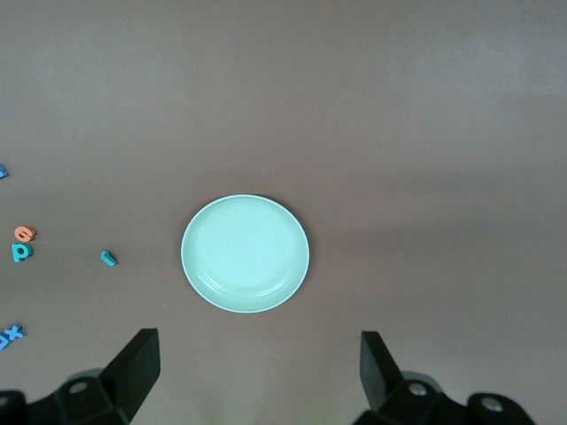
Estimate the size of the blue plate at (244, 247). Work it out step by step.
Physical size ≈ 19.8 cm
Edge pixels: (181, 253), (308, 253)
Apparent size = 308 - 181 = 127 px
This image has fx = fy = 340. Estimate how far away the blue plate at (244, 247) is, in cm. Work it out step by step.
Depth = focal length · physical size / apparent size = 340 · 19.8 / 127 = 53.0 cm
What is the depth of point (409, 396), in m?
0.101
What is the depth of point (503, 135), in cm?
51.1
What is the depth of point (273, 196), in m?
0.532
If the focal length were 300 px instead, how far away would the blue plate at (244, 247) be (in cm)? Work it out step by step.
Depth = focal length · physical size / apparent size = 300 · 19.8 / 127 = 46.8 cm
